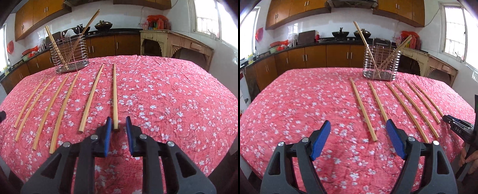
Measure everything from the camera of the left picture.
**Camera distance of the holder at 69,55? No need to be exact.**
~0.27 m

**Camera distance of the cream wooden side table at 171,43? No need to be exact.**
~0.56 m

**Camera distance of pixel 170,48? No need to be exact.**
~0.59 m

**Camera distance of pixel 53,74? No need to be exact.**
~0.30 m

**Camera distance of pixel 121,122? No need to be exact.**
~0.13 m

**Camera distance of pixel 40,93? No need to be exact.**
~0.20 m

